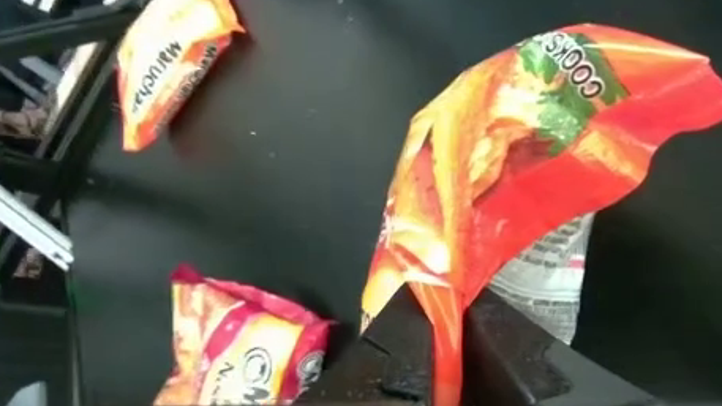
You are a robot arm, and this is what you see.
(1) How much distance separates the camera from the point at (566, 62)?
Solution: 10.4 cm
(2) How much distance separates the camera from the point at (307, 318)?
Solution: 26.7 cm
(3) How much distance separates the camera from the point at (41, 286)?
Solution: 60.4 cm
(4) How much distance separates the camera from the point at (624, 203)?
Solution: 18.1 cm
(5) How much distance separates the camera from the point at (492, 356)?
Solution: 7.0 cm
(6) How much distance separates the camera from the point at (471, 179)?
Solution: 9.6 cm
